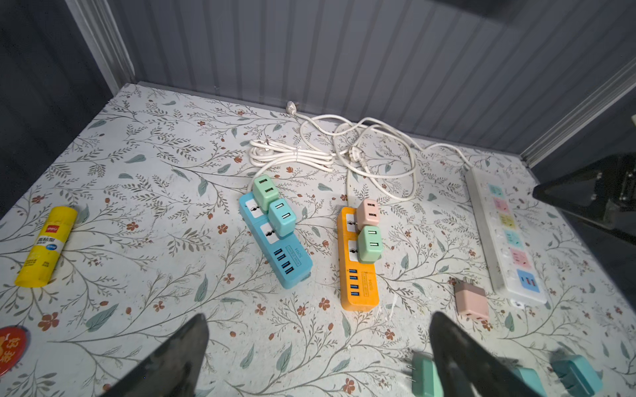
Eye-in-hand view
In the pointing direction, the distance still to close between the jaws and the pink plug at (x=367, y=214) is 24.4 cm.
The fingertips would draw even with the orange power strip after a forward move of 18.5 cm.
I need to move sideways to line up with the pink plug at (x=367, y=214), and the move is 8.2 cm right.
